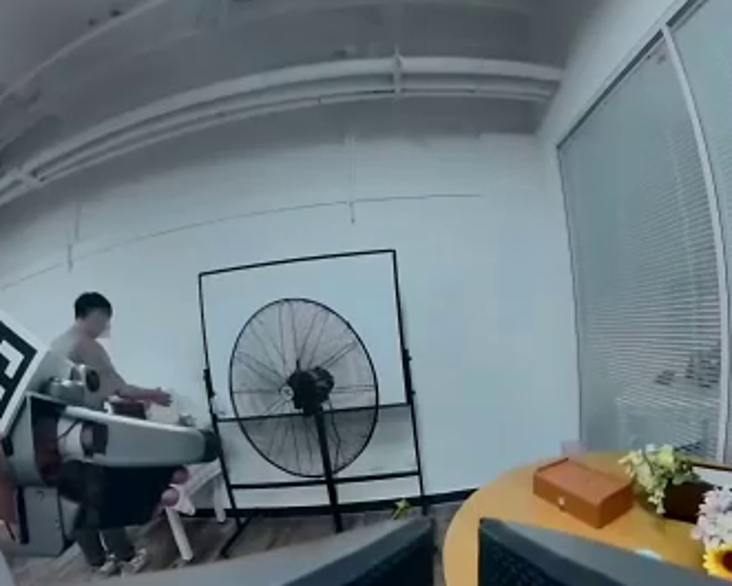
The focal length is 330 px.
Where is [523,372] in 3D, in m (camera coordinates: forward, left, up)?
(2.042, -1.054, -0.524)

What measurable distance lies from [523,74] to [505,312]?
1.57m

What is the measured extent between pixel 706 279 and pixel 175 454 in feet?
4.79

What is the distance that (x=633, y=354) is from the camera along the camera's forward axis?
1.25 metres

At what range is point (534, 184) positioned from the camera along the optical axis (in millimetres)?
2225

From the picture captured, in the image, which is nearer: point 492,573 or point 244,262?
point 492,573

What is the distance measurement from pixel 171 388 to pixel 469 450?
2.25 metres

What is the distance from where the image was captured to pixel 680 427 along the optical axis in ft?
2.91

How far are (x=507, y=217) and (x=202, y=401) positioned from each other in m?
2.55

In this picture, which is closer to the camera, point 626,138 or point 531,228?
point 626,138

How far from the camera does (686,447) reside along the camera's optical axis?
0.83 meters

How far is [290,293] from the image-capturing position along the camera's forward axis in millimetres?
2095

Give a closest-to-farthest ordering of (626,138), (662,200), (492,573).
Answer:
(492,573) < (662,200) < (626,138)

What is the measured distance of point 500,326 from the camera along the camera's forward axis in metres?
2.12

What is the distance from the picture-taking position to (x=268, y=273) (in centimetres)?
212.9

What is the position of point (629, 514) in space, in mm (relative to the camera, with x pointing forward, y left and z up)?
(548, -648, -552)

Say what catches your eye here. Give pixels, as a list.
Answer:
- pouch [644,549]

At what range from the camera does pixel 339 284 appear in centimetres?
206.0
